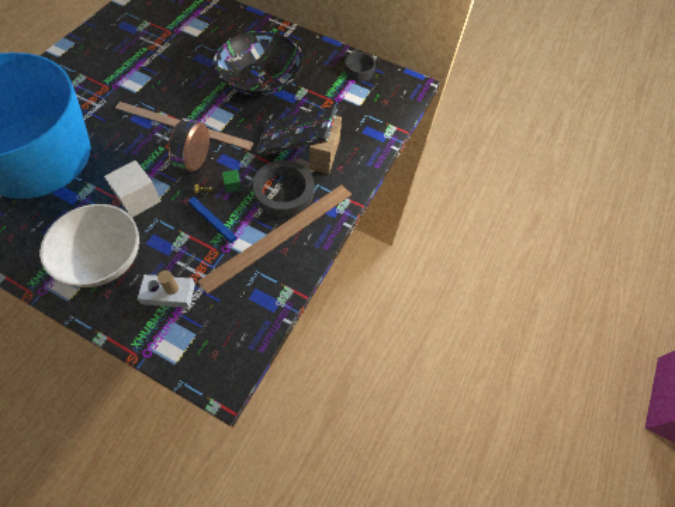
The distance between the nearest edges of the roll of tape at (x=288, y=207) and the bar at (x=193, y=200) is 6.8 centimeters.
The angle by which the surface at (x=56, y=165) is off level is 80 degrees.
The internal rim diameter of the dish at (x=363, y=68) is 5.5 centimeters.
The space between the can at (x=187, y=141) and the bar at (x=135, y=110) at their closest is 2.7 centimeters.
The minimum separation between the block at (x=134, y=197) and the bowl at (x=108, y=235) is 1.3 centimeters.
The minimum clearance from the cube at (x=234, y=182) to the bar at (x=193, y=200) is 4.7 centimeters.
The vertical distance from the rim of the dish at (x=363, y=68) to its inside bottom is 2.1 centimeters.
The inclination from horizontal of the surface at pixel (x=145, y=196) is 90 degrees.
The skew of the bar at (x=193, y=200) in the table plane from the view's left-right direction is 43 degrees.
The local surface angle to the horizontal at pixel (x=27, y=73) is 81 degrees.
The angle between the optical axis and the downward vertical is 29 degrees.
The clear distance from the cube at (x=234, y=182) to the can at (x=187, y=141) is 5.0 centimeters.
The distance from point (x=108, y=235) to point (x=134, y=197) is 7.4 centimeters.
